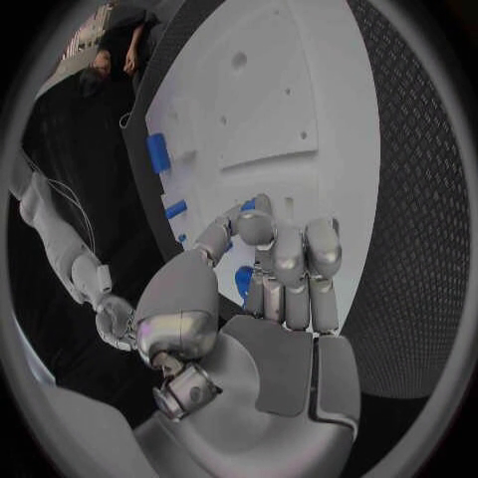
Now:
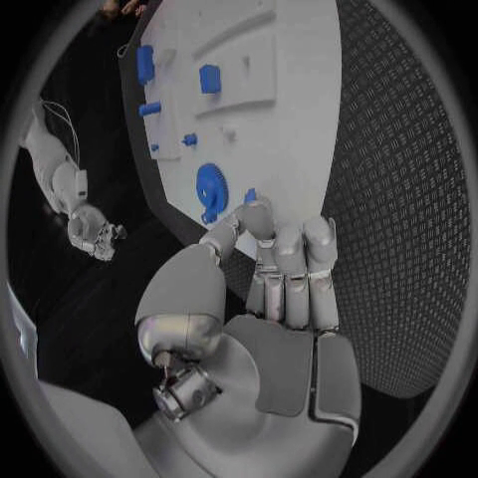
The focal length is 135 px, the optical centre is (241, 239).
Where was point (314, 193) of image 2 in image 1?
[344, 298]
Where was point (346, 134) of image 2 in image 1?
[372, 260]
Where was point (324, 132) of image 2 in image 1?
[356, 261]
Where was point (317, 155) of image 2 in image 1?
[349, 276]
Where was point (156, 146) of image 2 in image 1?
[184, 236]
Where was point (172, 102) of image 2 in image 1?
[198, 202]
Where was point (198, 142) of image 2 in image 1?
[234, 248]
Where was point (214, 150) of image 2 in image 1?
[253, 259]
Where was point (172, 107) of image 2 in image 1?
[199, 207]
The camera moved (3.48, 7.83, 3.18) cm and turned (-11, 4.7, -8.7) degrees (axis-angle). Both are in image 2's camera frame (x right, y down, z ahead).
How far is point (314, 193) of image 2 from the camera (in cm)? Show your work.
Same point in image 1: (344, 298)
Lens distortion: too large to triangulate
Depth: about 10.7 cm
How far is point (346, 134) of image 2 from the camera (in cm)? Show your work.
Same point in image 1: (372, 260)
Lens distortion: too large to triangulate
Depth: about 7.1 cm
